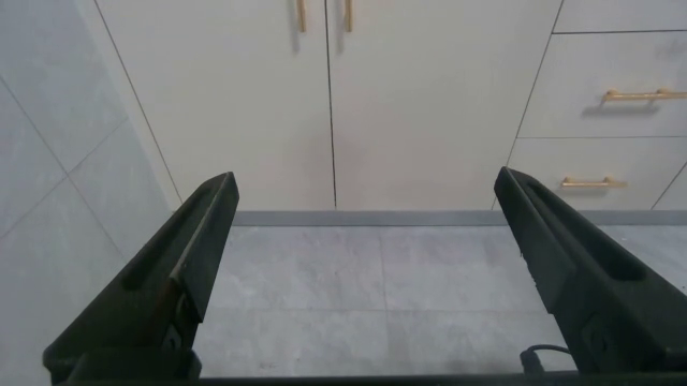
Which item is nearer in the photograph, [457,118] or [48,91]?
[48,91]

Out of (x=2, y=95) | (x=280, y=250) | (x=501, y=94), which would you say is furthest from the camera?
(x=280, y=250)

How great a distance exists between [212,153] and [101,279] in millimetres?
337

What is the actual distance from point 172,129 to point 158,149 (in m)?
0.070

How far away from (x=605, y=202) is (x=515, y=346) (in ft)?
1.584

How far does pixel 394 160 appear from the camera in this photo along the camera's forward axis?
82.0 cm

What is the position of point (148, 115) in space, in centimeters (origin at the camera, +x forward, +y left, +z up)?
(73.3, 41.0, 17.8)

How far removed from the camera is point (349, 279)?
0.895 metres

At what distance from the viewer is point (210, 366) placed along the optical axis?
2.381ft

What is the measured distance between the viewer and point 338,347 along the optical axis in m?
0.755

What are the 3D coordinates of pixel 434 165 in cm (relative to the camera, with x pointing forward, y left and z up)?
(83.0, -22.3, 7.9)

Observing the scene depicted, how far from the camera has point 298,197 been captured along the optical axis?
2.950 ft

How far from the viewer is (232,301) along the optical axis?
2.758 ft

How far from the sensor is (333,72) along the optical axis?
2.225ft

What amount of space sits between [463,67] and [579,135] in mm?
339

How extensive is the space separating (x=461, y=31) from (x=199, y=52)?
19.21 inches

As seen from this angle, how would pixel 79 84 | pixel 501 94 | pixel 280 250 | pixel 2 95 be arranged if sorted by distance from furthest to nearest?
pixel 280 250, pixel 501 94, pixel 79 84, pixel 2 95

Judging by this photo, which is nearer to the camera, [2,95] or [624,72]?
[2,95]

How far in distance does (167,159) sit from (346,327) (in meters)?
0.569

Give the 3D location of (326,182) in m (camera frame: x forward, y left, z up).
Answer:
(0.868, 0.036, 0.039)

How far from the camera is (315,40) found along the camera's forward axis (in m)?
0.638

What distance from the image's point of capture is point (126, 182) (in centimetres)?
72.9

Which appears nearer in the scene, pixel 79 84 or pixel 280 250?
pixel 79 84
